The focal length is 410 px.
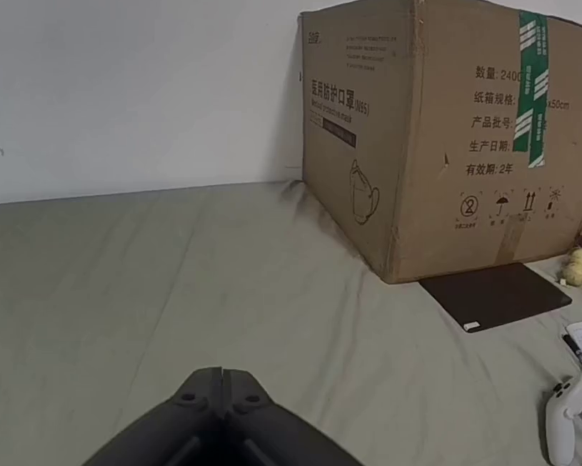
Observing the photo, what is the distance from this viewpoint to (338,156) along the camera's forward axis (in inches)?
36.30

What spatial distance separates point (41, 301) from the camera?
1.987 feet

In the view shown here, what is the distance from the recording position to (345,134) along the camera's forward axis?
87.4 centimetres

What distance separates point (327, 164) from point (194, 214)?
0.355 m

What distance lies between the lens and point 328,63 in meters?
0.917

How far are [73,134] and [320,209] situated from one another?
0.725 meters

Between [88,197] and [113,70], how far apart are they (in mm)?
375

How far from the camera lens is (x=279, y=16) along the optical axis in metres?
1.043

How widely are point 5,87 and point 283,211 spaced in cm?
86.6

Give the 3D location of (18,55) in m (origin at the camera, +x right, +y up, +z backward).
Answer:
(-0.745, 0.494, -0.879)

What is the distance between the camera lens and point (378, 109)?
0.702 m

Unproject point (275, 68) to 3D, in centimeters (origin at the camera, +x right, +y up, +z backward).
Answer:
(-3.5, 47.1, -110.7)

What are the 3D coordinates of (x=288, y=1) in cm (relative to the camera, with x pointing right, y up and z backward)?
(1.2, 65.0, -103.0)

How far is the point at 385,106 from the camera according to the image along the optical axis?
674 mm

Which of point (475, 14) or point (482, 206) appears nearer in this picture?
point (475, 14)

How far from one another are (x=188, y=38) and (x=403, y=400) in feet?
3.280

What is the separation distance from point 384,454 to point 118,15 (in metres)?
1.128

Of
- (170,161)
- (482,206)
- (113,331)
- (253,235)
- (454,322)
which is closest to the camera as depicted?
(113,331)

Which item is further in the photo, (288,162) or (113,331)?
(288,162)

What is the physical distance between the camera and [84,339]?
0.537m

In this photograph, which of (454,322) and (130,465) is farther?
(454,322)

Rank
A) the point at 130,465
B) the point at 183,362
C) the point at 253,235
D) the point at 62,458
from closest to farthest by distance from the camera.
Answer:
1. the point at 130,465
2. the point at 62,458
3. the point at 183,362
4. the point at 253,235

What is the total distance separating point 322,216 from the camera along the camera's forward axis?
3.271 ft
